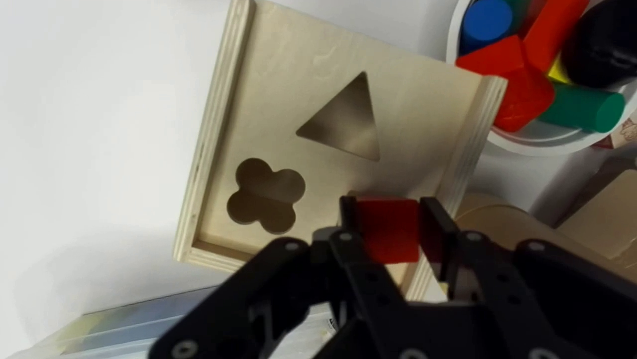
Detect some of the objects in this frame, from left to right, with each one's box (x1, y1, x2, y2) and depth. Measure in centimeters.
- wooden shape sorter box: [174, 0, 506, 300]; 19.3 cm
- white bowl: [446, 0, 637, 156]; 29.0 cm
- beige cardboard object: [456, 194, 637, 283]; 26.1 cm
- green cylinder block: [539, 83, 625, 133]; 26.8 cm
- yellow block: [548, 55, 573, 84]; 28.3 cm
- beige cardboard object: [558, 170, 637, 273]; 28.5 cm
- black round object: [561, 0, 637, 88]; 24.5 cm

